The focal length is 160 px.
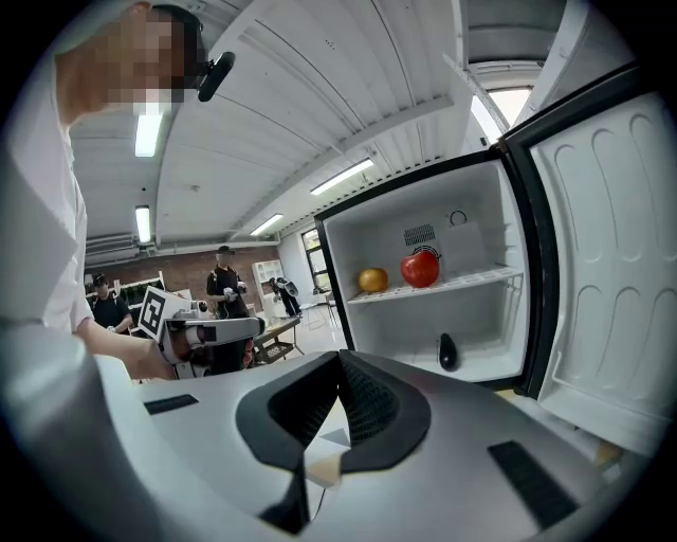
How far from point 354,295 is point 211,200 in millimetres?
3325

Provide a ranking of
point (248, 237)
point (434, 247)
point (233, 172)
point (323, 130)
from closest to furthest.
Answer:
point (434, 247)
point (323, 130)
point (233, 172)
point (248, 237)

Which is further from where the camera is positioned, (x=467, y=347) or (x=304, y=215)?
(x=304, y=215)

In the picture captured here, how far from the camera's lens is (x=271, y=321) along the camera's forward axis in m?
1.817

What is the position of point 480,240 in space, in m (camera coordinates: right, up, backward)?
(0.387, 0.085, -0.351)

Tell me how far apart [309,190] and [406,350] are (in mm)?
3343

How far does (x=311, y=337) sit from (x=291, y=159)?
2.871 metres

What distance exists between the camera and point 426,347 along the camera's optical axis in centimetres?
41.0

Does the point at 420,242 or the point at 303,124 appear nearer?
the point at 420,242

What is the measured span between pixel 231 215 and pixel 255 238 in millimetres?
1227

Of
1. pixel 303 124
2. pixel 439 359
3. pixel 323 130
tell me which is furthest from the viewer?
pixel 323 130

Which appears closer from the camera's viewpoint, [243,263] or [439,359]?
[439,359]

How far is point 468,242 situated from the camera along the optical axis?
0.373 m

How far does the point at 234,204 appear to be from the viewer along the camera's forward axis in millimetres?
2755

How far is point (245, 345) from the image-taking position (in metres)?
0.194

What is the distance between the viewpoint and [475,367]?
0.262 meters

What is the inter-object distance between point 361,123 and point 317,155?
817 mm

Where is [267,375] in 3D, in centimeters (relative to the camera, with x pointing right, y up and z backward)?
(-3.6, -5.2, -6.8)

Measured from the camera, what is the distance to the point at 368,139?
1793 mm

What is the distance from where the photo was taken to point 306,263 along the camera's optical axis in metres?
4.284

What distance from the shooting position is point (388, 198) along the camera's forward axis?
0.289 m

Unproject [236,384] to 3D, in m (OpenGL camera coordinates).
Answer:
(-0.044, -0.048, -0.053)

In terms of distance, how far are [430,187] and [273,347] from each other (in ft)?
7.064
